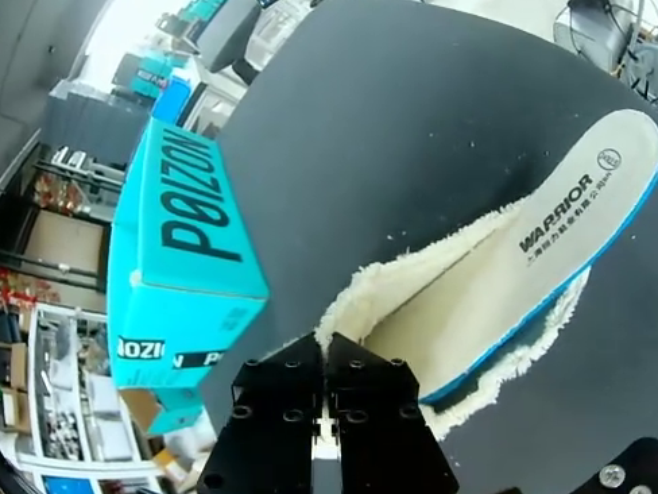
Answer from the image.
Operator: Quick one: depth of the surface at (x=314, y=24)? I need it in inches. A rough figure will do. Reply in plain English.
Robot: From where the picture was taken, the surface at (x=314, y=24) is about 16 in away.
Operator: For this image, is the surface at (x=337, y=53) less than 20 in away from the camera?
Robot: Yes.
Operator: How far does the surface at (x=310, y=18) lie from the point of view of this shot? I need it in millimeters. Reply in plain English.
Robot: The z-distance from the camera to the surface at (x=310, y=18) is 430 mm.
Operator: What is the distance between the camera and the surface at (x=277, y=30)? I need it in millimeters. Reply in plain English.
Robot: From the viewpoint of this photo, the surface at (x=277, y=30) is 2249 mm away.
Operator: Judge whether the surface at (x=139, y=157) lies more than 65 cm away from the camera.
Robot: No.
